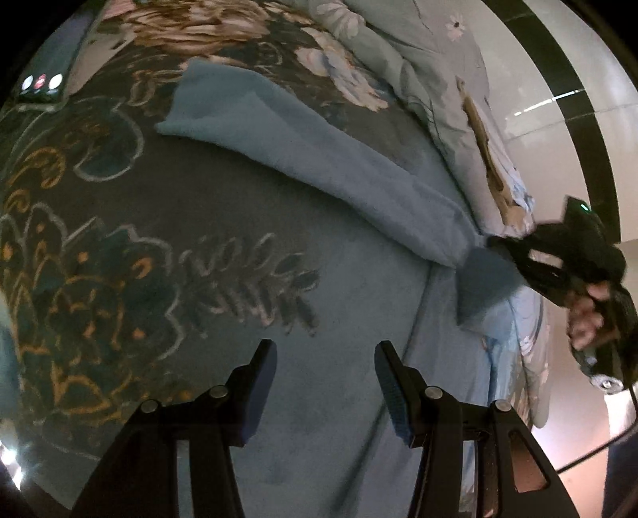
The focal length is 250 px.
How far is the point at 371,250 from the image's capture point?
0.21m

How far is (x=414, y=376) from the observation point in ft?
0.28

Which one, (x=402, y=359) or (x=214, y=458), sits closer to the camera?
(x=214, y=458)

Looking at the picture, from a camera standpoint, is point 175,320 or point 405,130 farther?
point 405,130

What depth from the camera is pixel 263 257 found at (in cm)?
15.6

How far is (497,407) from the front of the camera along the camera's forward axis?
2.37 inches

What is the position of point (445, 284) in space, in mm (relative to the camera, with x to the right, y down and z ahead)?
(157, 9, 286)

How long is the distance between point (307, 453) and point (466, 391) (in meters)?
0.28

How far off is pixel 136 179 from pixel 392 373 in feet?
0.58

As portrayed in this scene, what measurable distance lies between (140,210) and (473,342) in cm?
43.0

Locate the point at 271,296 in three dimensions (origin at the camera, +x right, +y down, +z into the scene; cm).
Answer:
(-3.3, 1.2, 15.4)

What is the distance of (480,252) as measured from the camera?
0.841ft

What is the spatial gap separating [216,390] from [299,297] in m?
0.10

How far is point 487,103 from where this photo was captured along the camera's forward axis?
2.637 ft

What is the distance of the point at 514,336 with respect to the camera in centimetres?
48.5

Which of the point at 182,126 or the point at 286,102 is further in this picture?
the point at 286,102

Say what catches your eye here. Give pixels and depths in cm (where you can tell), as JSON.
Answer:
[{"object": "phone", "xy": [42, 84]}, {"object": "white wall", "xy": [550, 132]}, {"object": "pale floral quilt", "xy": [419, 68]}, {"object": "light blue fleece garment", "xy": [319, 159], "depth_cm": 18.6}, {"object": "light sheet", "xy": [459, 379], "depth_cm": 28.5}, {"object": "dark floral bedspread", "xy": [120, 239], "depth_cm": 10.2}]

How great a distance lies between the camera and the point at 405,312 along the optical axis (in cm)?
23.0
